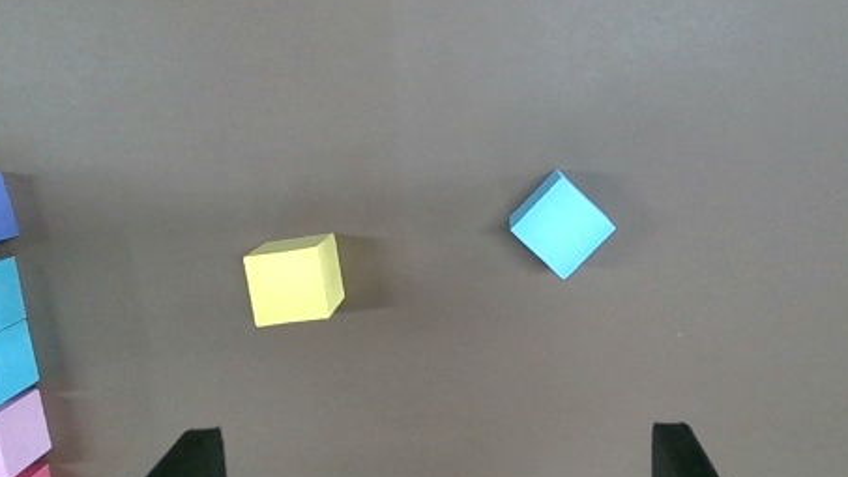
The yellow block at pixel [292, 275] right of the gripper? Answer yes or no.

no

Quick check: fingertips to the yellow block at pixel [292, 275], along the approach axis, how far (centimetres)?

41.9 centimetres

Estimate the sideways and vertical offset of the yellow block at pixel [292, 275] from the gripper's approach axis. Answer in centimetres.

left by 14.3 centimetres, then down by 7.1 centimetres

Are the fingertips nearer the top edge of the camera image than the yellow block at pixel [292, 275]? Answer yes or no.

no

